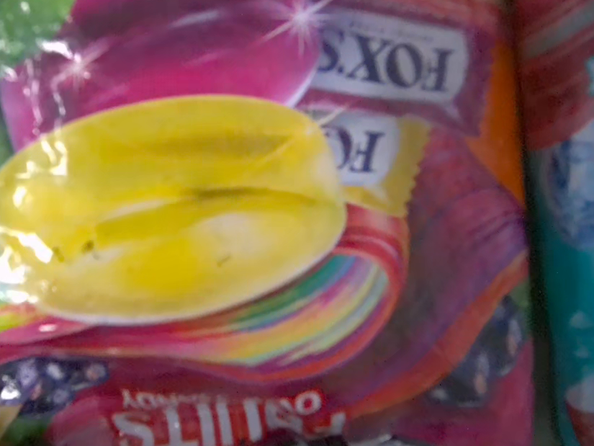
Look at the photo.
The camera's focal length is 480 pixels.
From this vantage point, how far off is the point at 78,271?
It's roughly 0.075 m from the lens.
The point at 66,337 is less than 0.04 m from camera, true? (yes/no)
No
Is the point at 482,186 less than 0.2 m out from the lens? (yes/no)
Yes
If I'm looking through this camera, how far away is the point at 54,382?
That's 0.080 m.
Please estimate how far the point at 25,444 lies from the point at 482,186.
I get 0.096 m.
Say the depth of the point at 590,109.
0.100 m, roughly.
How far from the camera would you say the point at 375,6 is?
Approximately 0.087 m.
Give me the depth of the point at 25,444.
I'd estimate 0.083 m.
